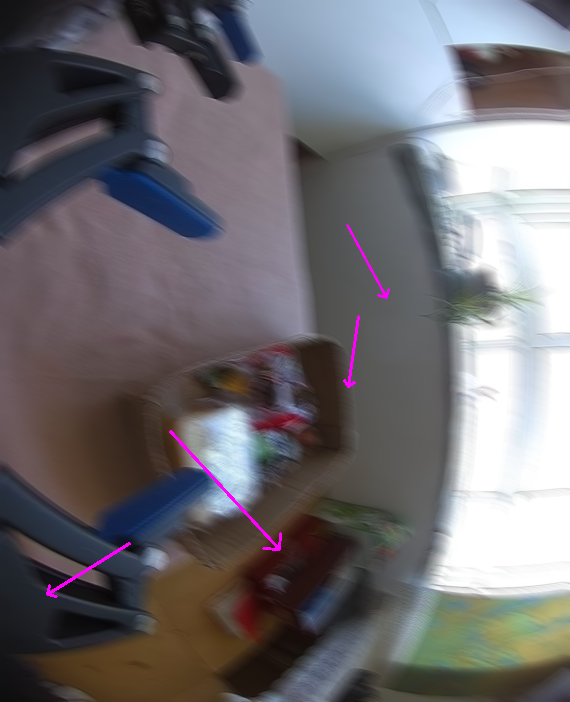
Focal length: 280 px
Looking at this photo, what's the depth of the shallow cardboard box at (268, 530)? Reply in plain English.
Roughly 0.236 meters from the viewpoint.
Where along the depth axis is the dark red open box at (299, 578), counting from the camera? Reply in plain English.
The depth is 0.582 meters.
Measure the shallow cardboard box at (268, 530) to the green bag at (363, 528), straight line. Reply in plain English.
About 0.645 meters, straight-line.
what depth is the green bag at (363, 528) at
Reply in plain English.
Close to 0.706 meters.
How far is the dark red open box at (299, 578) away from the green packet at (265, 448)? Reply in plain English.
Estimated: 0.593 meters.
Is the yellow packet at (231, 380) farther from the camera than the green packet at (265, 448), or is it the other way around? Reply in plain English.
I think the green packet.
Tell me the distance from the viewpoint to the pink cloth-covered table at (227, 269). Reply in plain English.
The pink cloth-covered table at (227, 269) sits about 0.300 meters away.
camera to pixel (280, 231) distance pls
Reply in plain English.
The depth is 0.380 meters.
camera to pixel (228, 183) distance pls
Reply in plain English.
Somewhere near 0.304 meters.
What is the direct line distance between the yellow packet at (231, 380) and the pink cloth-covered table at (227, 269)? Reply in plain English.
That's roughly 0.127 meters.
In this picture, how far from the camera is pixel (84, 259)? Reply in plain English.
I'd estimate 0.174 meters.
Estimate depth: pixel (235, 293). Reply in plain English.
It's roughly 0.309 meters from the lens.
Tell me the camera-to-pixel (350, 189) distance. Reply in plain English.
About 0.739 meters.
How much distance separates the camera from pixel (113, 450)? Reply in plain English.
0.189 meters or so.
